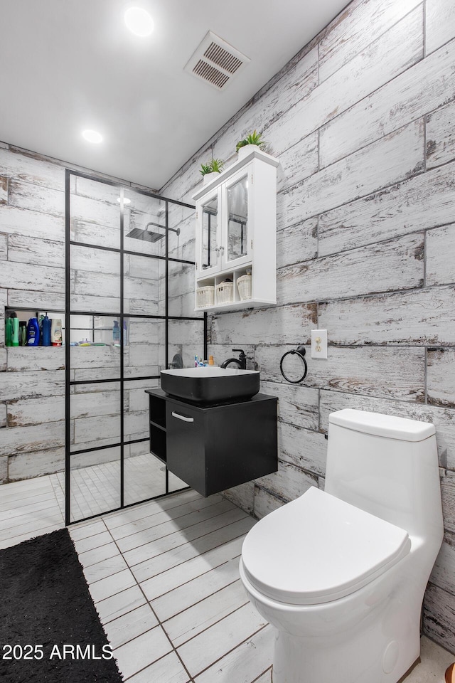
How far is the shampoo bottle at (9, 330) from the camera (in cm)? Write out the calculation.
Edge pixels: (8, 317), (8, 347)
Actual size ≈ 24.0 cm
Size in the image = 347 − 317 = 30 px
Focal length ≈ 320 px
Depth = focal length × actual size / size in the image = 320 × 24.0 / 30 = 256.0 cm
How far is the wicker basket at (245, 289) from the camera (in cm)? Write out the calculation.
Edge pixels: (244, 275), (244, 300)
Actual size ≈ 14.9 cm
Size in the image = 300 − 275 = 25 px
Depth = focal length × actual size / size in the image = 320 × 14.9 / 25 = 190.7 cm
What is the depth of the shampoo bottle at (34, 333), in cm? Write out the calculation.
Edge pixels: (33, 317), (33, 346)
Actual size ≈ 24.1 cm
Size in the image = 346 − 317 = 29 px
Depth = focal length × actual size / size in the image = 320 × 24.1 / 29 = 265.9 cm
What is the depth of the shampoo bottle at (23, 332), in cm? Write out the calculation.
Edge pixels: (23, 320), (22, 346)
Actual size ≈ 20.8 cm
Size in the image = √((23 − 22)² + (346 − 320)²) = 26 px
Depth = focal length × actual size / size in the image = 320 × 20.8 / 26 = 256.0 cm
